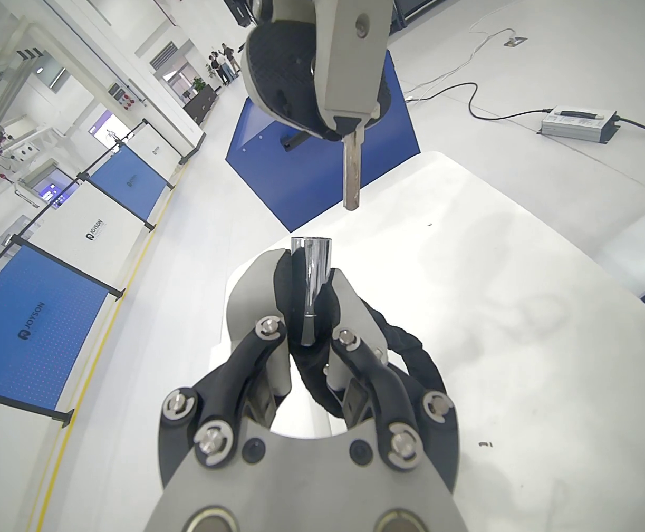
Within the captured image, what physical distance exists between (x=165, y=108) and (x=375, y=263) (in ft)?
22.25

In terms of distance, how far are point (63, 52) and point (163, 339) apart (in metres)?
5.22

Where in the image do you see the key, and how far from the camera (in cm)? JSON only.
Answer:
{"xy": [352, 170], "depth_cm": 10.7}

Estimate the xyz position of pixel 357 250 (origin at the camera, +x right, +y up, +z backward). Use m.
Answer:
(0.068, 0.030, -0.499)

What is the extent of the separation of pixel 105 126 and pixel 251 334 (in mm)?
7235

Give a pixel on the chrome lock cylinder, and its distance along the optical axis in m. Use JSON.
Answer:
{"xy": [311, 266], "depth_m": 0.112}

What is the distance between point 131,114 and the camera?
16.383 feet

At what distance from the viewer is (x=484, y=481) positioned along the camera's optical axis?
0.731ft

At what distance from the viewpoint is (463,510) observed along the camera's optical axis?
216mm

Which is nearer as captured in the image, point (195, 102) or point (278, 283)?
point (278, 283)

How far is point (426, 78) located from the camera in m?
2.16

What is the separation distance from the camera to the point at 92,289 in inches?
105.45

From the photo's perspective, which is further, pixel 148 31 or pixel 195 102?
pixel 195 102

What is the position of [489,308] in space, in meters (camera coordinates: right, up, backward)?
(0.209, -0.053, -0.316)

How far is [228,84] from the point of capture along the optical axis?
632.8cm

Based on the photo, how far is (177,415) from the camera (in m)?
0.07

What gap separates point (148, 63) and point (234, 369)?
25.999 ft

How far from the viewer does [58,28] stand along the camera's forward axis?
3302 millimetres

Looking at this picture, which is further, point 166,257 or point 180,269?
point 166,257
